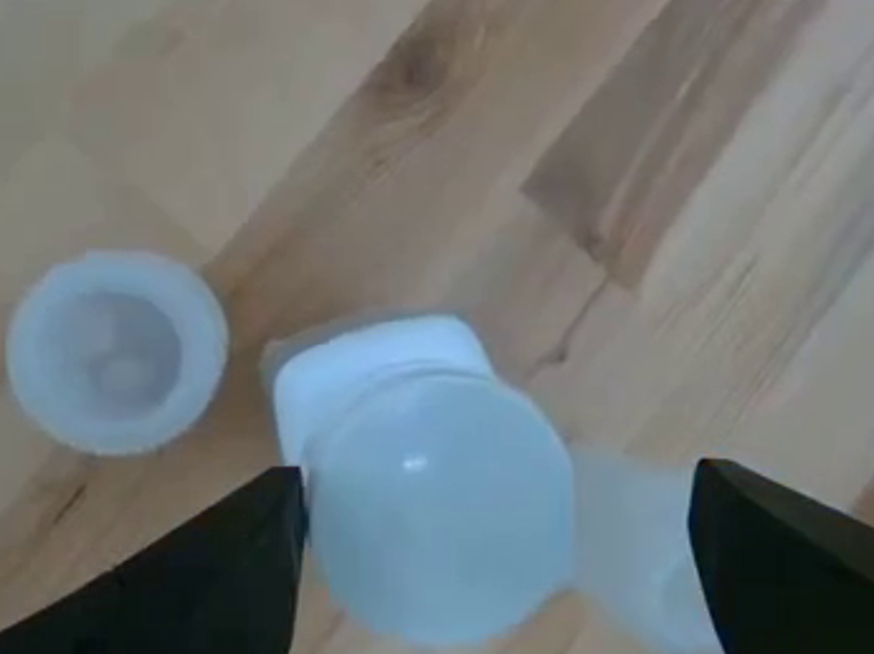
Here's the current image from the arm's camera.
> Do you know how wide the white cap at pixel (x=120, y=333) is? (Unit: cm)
3.2 cm
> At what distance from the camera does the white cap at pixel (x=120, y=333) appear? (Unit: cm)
12.4 cm
